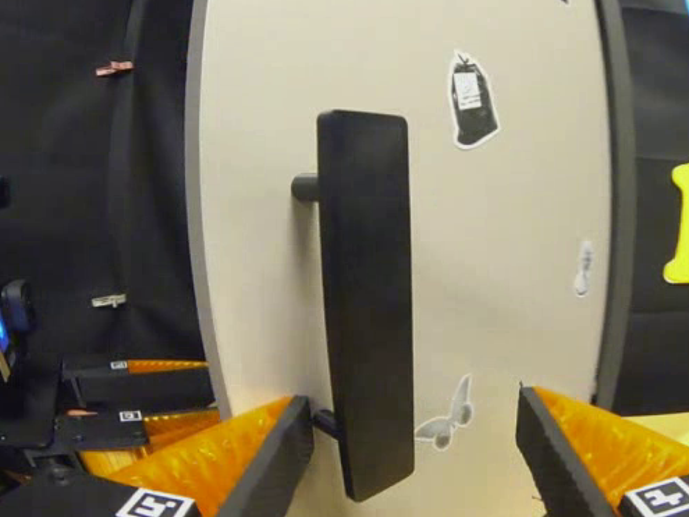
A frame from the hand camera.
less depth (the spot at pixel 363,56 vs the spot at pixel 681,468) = The spot at pixel 681,468
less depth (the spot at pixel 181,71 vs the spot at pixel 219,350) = The spot at pixel 219,350
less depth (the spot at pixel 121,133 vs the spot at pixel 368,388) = The spot at pixel 368,388
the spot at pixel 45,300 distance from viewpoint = 0.969 meters
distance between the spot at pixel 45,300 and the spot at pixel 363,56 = 1.160 meters
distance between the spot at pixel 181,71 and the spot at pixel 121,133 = 0.246 meters
